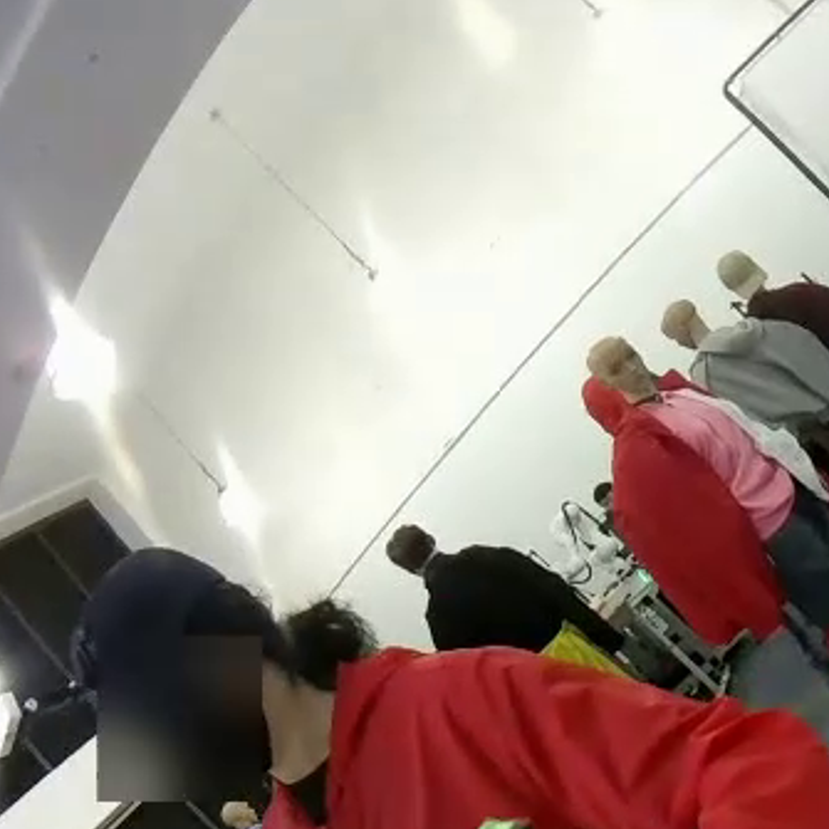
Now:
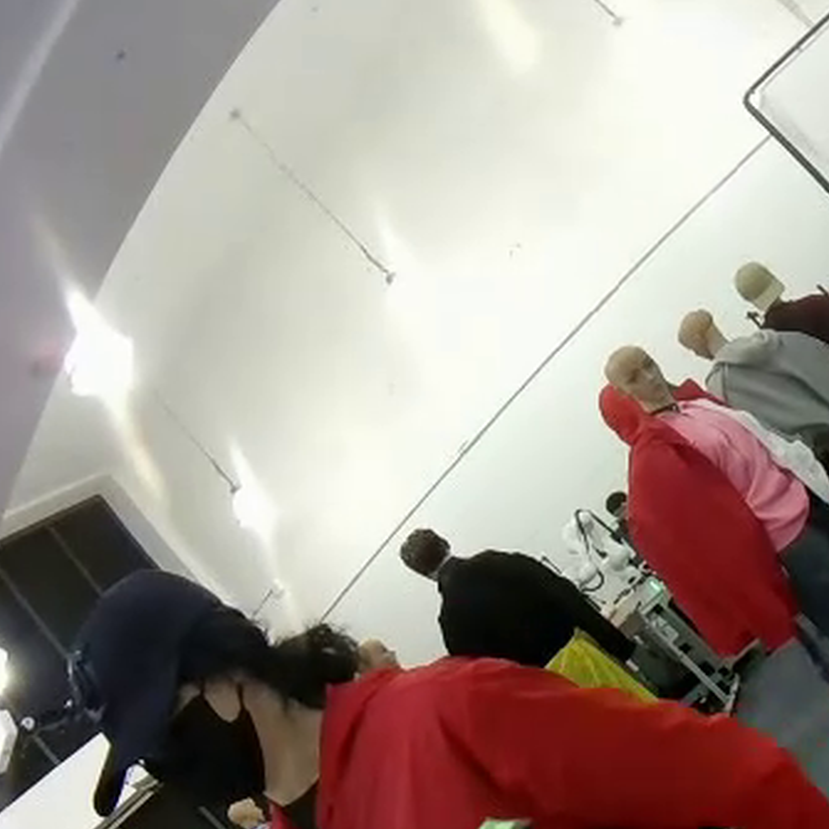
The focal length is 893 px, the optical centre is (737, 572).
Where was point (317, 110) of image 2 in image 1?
[296, 107]
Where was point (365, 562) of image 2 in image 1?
[353, 560]
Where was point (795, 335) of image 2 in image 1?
[779, 323]
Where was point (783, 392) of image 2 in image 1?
[767, 380]
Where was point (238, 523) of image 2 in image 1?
[225, 522]
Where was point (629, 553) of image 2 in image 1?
[617, 545]
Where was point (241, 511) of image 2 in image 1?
[227, 510]
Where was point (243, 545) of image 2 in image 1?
[230, 544]
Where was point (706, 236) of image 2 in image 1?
[688, 225]
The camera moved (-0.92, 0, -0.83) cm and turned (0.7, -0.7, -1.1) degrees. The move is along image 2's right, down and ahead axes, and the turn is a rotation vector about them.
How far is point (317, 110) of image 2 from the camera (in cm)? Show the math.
In image 1: (296, 107)
Lens distortion: too large to triangulate
Estimated depth ≈ 428.9 cm
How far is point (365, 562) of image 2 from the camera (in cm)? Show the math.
In image 1: (353, 560)
Lens distortion: too large to triangulate
Estimated depth ≈ 547.0 cm
